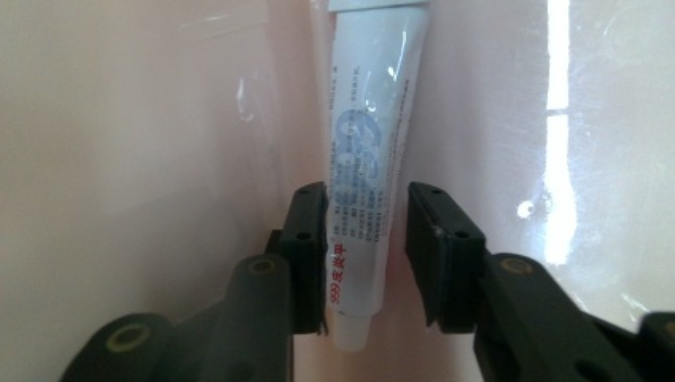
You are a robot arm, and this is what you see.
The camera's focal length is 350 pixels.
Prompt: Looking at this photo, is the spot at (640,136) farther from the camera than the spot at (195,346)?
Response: yes

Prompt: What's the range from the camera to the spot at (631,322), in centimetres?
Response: about 11.7 cm

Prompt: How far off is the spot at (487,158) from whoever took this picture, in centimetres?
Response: about 11.9 cm

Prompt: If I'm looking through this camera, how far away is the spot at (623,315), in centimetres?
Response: about 11.7 cm

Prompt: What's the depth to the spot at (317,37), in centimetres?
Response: about 12.6 cm

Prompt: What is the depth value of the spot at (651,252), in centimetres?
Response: about 11.0 cm

